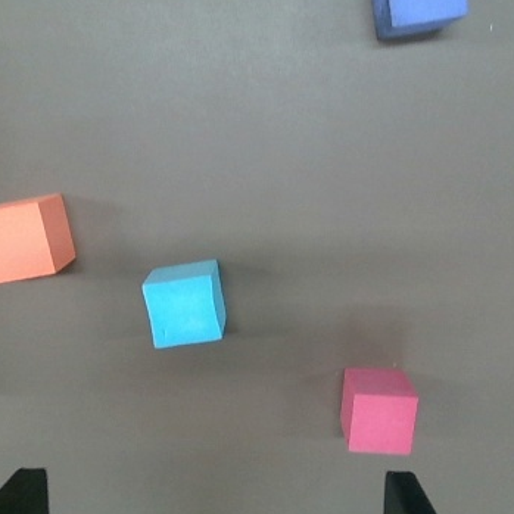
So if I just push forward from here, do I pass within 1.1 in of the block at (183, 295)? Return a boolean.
False
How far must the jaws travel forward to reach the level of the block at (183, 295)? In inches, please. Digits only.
12.7
